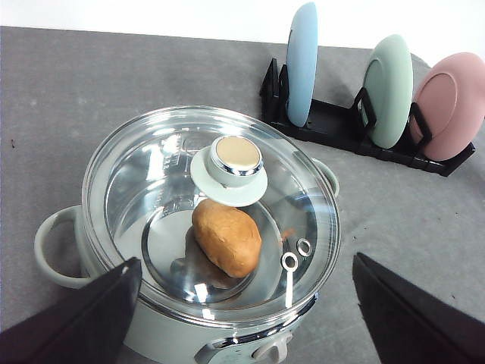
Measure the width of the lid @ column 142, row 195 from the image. 23.6 centimetres
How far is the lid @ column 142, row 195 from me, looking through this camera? 38.1 centimetres
